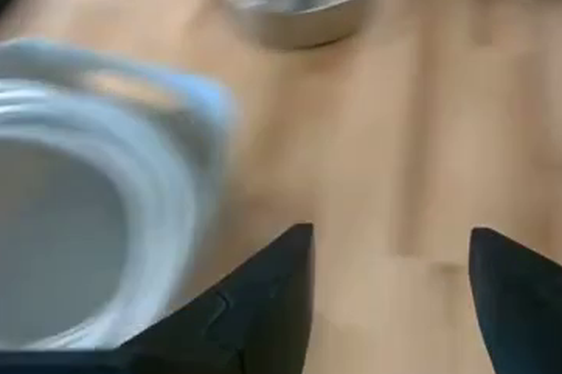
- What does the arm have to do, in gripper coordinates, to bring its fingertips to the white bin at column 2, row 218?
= 20.3 centimeters left / 6.9 centimeters down / 15.3 centimeters forward
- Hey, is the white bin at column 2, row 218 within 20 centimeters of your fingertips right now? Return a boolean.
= false
